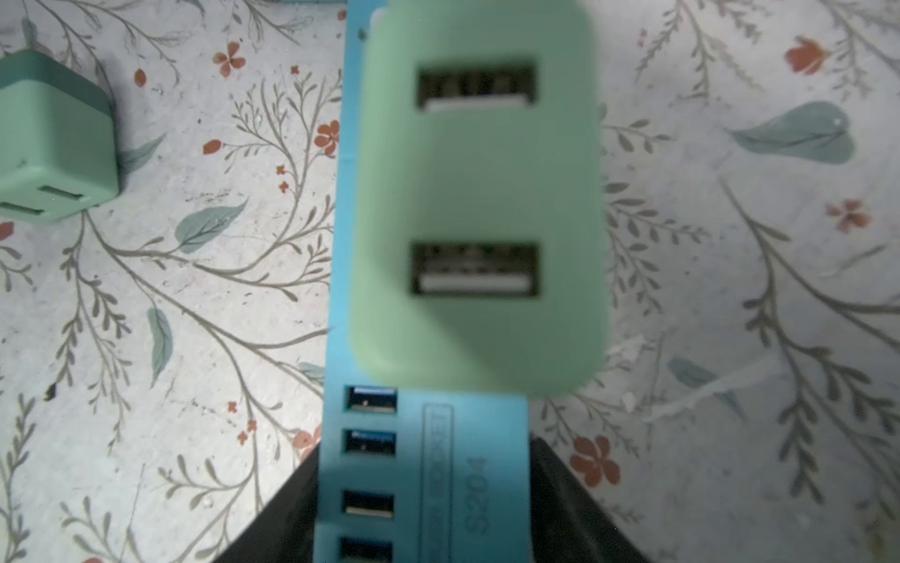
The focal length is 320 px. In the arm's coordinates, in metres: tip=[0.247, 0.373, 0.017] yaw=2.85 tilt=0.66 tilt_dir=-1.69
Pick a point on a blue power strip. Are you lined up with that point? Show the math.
Blue power strip: at (423, 458)
Where the gripper would land if lowered vertically: (429, 454)
Gap right in the picture ≈ 0.003 m
Gap up in the picture ≈ 0.008 m
Picture right, in the arm's axes = (cos(yaw), sin(yaw)) = (cos(2.85), sin(2.85)) = (-0.958, 0.287)
Picture up, in the arm's axes = (-sin(yaw), cos(yaw)) = (-0.287, -0.958)
Move = gap right × picture right + gap up × picture up = 0.003 × (-0.958, 0.287) + 0.008 × (-0.287, -0.958) = (-0.005, -0.007) m
Target = tip + move = (0.247, 0.373) + (-0.005, -0.007) = (0.242, 0.366) m
Length of the move = √((-0.005)² + (-0.007)²) = 0.009 m
Lined up (within 0.02 m)? 0.009 < 0.02, so yes
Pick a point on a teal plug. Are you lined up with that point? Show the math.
Teal plug: at (67, 127)
Where the gripper would land if lowered vertically: (429, 454)
Gap right in the picture ≈ -0.130 m
Gap up in the picture ≈ 0.102 m
Picture right, in the arm's axes = (cos(yaw), sin(yaw)) = (cos(2.85), sin(2.85)) = (-0.958, 0.287)
Picture up, in the arm's axes = (-sin(yaw), cos(yaw)) = (-0.287, -0.958)
Move = gap right × picture right + gap up × picture up = -0.130 × (-0.958, 0.287) + 0.102 × (-0.287, -0.958) = (0.095, -0.135) m
Target = tip + move = (0.247, 0.373) + (0.095, -0.135) = (0.342, 0.238) m
Length of the move = √(0.095² + (-0.135)²) = 0.165 m
Lined up (within 0.02 m)? 0.165 ≥ 0.02, so no
